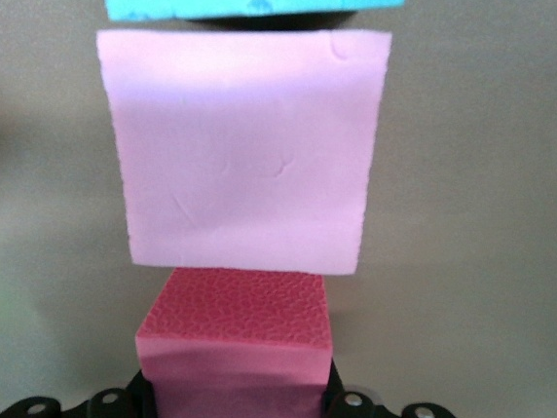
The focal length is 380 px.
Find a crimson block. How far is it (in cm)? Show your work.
Position in the image: (236, 355)
Opposite edges: (140, 365), (330, 365)
Apparent size = 330 - 140 = 190 px
Physical size ~ 6.0 cm
Distance from the camera = focal length * physical size / apparent size = 380 * 6.0 / 190 = 12.0 cm
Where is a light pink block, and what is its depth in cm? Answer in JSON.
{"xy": [243, 156], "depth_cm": 8.9}
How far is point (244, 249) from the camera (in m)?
0.10
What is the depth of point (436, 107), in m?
0.14
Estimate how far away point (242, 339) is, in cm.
11.5
